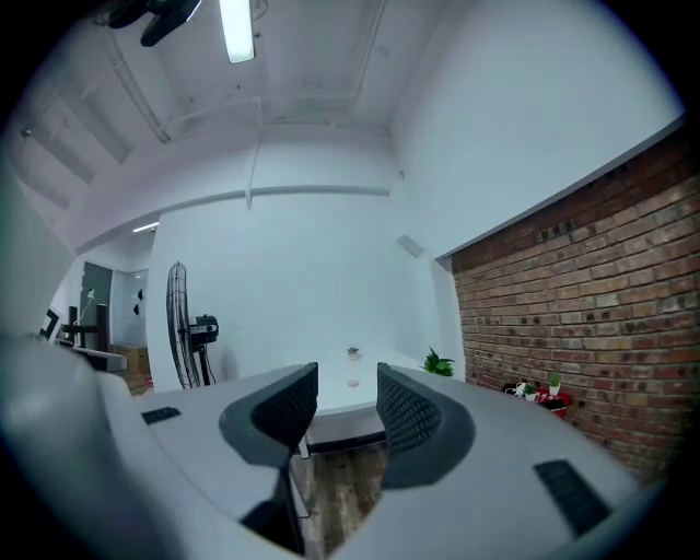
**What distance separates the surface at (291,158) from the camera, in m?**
1.258 m

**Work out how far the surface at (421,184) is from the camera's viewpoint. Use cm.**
119.6 cm

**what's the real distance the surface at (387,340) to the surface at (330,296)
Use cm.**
53.9 cm

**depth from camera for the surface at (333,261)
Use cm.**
122.9 cm

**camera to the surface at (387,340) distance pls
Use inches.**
46.9 in

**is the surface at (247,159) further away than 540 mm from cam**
yes

